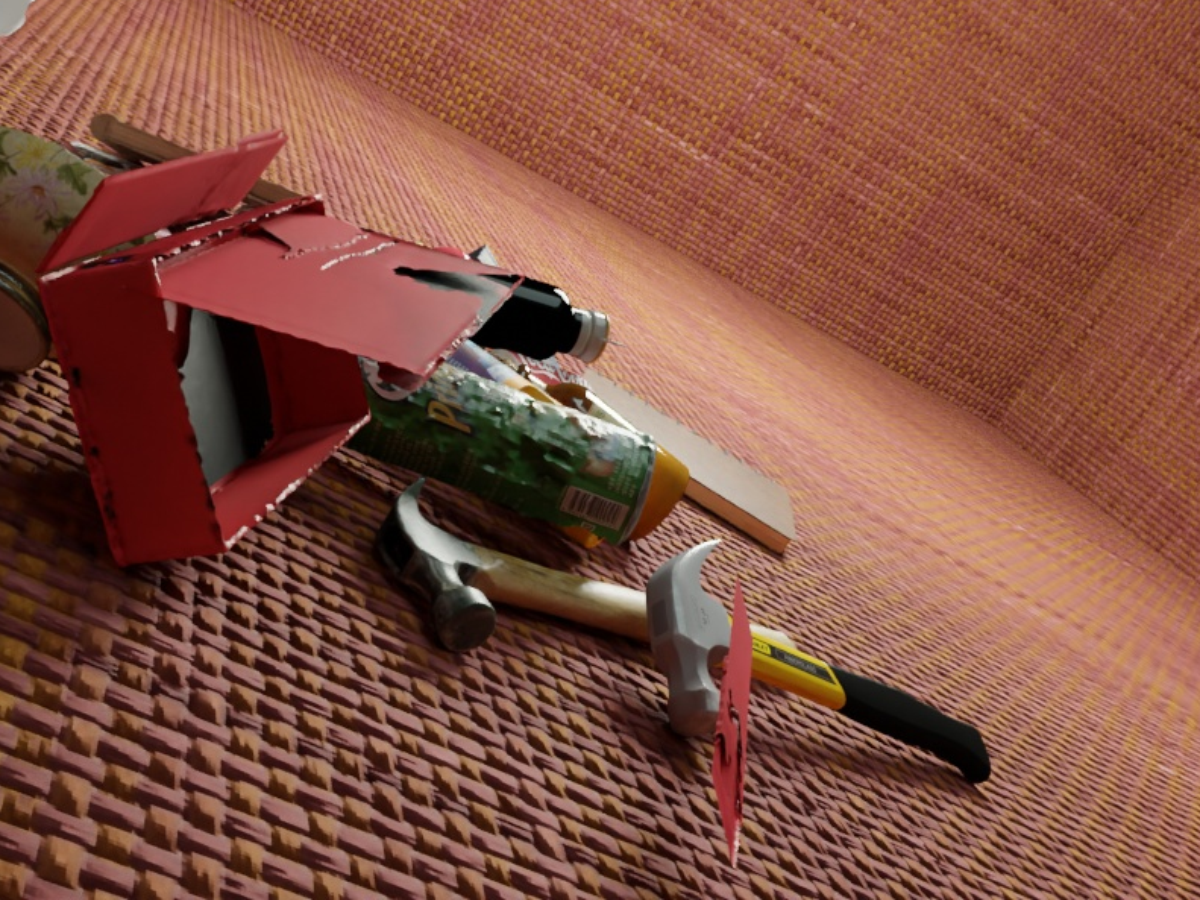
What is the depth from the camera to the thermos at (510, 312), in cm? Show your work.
Edge pixels: (397, 274), (610, 323)
True size parallel to the image plane ~ 16.8 cm
Size in pixels = sqrt((610 - 397)**2 + (323 - 274)**2) = 219 px
Focal length ~ 1390 px
Depth = focal length * true size / size in pixels = 1390 * 16.8 / 219 = 106.6 cm
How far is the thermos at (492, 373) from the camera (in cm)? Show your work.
Edge pixels: (366, 362), (600, 542)
True size parallel to the image plane ~ 19.8 cm
Size in pixels = sqrt((600 - 366)**2 + (542 - 362)**2) = 295 px
Depth = focal length * true size / size in pixels = 1390 * 19.8 / 295 = 93.3 cm
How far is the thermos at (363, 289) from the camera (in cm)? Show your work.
Edge pixels: (279, 265), (481, 326)
True size parallel to the image plane ~ 16.7 cm
Size in pixels = sqrt((481 - 279)**2 + (326 - 265)**2) = 211 px
Depth = focal length * true size / size in pixels = 1390 * 16.7 / 211 = 110.0 cm
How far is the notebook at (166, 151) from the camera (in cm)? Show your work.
Edge pixels: (89, 125), (276, 202)
True size parallel to the image plane ~ 16.6 cm
Size in pixels = sqrt((276 - 89)**2 + (202 - 125)**2) = 202 px
Depth = focal length * true size / size in pixels = 1390 * 16.6 / 202 = 114.2 cm
